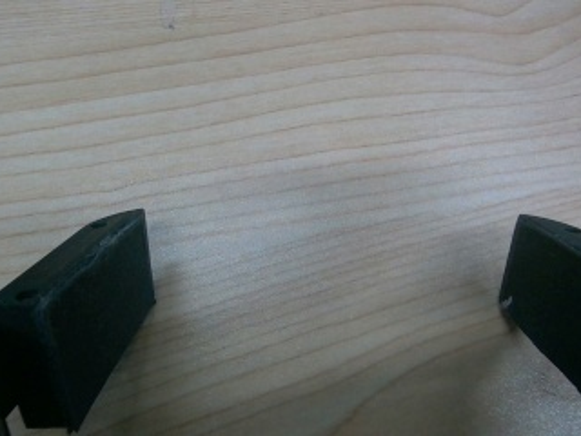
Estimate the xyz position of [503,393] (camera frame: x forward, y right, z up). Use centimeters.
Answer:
(9.1, 5.0, -4.1)

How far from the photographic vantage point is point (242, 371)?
0.307 feet

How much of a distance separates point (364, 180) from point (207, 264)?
5.1cm

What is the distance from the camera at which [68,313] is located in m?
0.062

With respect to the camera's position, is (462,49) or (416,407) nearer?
(416,407)

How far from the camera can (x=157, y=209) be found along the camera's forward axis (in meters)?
0.112

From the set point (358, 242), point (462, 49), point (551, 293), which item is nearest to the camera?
point (551, 293)

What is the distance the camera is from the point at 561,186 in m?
0.116

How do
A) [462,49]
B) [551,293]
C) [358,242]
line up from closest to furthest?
[551,293] < [358,242] < [462,49]

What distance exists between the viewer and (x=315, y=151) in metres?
0.121

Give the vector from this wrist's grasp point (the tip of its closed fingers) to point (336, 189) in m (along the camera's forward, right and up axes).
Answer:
(0.002, 0.004, 0.016)

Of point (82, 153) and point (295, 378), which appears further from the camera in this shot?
point (82, 153)

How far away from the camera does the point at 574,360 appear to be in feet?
0.238

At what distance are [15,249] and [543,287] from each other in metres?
0.129

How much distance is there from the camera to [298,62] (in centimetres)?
13.7

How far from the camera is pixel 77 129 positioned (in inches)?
4.90

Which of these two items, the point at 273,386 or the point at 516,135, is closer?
the point at 273,386

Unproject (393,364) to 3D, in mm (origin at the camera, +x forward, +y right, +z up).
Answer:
(94, 25, -35)

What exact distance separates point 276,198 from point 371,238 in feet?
0.095

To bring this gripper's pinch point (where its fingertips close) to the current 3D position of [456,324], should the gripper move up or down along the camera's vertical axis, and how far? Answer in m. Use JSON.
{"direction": "down", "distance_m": 0.019}

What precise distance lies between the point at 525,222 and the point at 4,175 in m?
0.140

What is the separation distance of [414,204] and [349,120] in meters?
0.034

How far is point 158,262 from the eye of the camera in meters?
0.106

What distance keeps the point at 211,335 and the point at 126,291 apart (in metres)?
0.027

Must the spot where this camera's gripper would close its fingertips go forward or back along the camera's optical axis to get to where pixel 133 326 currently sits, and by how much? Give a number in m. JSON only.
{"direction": "back", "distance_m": 0.031}

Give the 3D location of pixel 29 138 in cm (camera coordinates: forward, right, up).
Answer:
(12.3, -8.2, 2.5)

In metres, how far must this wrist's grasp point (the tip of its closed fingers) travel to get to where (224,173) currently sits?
0.036
